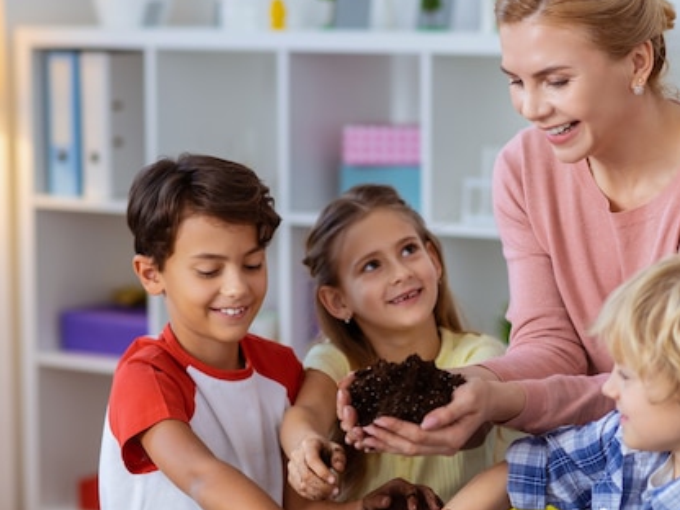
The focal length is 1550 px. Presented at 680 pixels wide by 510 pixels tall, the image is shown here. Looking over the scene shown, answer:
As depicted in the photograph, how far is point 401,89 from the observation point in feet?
12.9

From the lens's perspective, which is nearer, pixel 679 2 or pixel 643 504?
pixel 643 504

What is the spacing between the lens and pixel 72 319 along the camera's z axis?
4090 millimetres

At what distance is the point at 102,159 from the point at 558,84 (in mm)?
2244

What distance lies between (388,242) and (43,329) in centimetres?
199

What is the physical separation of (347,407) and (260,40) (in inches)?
80.0

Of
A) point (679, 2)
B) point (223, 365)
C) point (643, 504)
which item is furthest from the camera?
point (679, 2)

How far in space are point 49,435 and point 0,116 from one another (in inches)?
33.3

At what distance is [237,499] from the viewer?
71.8 inches

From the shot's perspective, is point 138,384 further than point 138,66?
No

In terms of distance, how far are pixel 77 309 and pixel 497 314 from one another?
1.17 metres

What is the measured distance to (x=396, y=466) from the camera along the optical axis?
7.26 feet

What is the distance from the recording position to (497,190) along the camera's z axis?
213 cm

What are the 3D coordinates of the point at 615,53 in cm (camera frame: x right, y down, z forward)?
(34, -25, 189)

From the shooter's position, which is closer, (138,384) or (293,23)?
(138,384)

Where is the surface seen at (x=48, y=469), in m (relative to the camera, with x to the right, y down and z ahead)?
(-0.77, 0.57, 4.13)

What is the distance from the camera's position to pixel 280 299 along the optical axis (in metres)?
3.75

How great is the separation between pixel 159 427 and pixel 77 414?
2.34 meters

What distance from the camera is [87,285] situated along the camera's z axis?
4.21 m

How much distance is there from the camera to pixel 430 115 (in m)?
3.54

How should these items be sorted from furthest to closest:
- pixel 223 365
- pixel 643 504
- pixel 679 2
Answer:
pixel 679 2 > pixel 223 365 > pixel 643 504

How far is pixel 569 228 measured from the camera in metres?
2.05

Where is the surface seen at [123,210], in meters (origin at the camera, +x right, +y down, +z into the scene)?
(-0.54, -0.11, 3.92)
